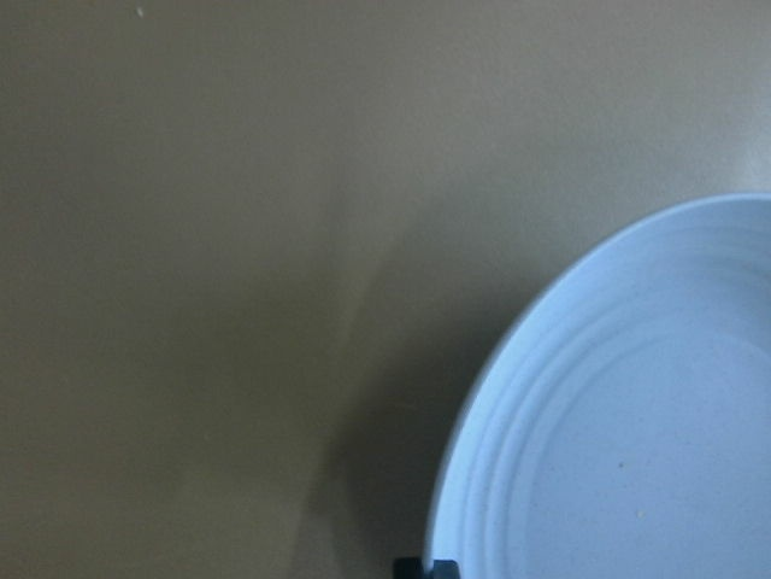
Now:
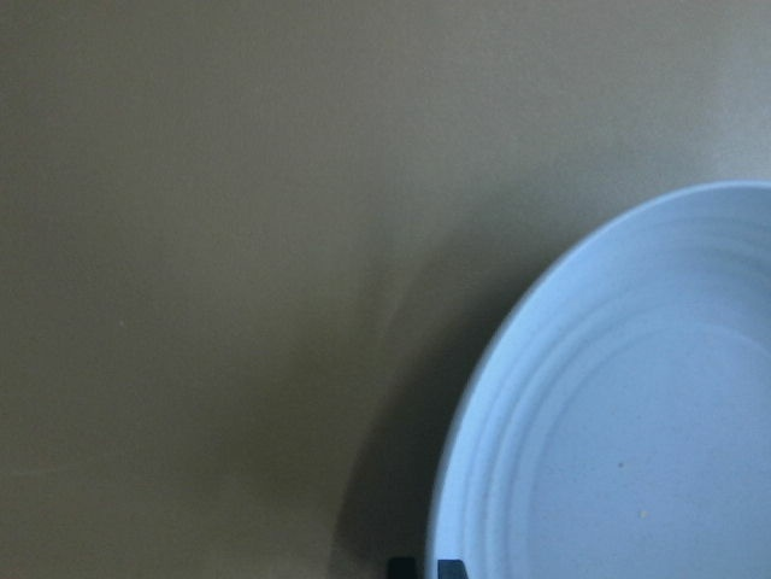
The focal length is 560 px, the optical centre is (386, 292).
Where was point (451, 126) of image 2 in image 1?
[492, 253]
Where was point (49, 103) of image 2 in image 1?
[153, 251]
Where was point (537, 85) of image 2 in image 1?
[569, 211]
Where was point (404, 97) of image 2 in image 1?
[452, 229]
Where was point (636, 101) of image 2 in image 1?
hidden
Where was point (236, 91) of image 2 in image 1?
[309, 232]
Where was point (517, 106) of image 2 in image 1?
[550, 232]
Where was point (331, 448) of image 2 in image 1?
[382, 542]
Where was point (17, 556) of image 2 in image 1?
out of view
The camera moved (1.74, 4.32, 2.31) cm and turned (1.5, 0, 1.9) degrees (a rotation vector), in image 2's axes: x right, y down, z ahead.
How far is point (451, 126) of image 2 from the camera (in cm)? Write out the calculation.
In image 1: (492, 253)
Lens distortion: small
Corrected for the turn = (492, 253) rotated by (-1.5, 0, -1.9) degrees = (491, 264)
Parallax in y = 264 − 126 = 138 px
Pixels from centre = 264 − 292 = -28 px
Depth = (focal length × move down − pixels from centre × move ahead) / parallax = (560 × 4.32 − (-28) × 2.31) / 138 = (2419.2 − (-64.68)) / 138 = 2483.88 / 138 = 18.0 cm
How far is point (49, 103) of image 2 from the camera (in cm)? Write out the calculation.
In image 1: (153, 251)
Lens distortion: small
Corrected for the turn = (153, 251) rotated by (-1.5, 0, -1.9) degrees = (152, 273)
Parallax in y = 273 − 103 = 170 px
Pixels from centre = 273 − 292 = -19 px
Depth = (focal length × move down − pixels from centre × move ahead) / parallax = (560 × 4.32 − (-19) × 2.31) / 170 = (2419.2 − (-43.89)) / 170 = 2463.09 / 170 = 14.5 cm
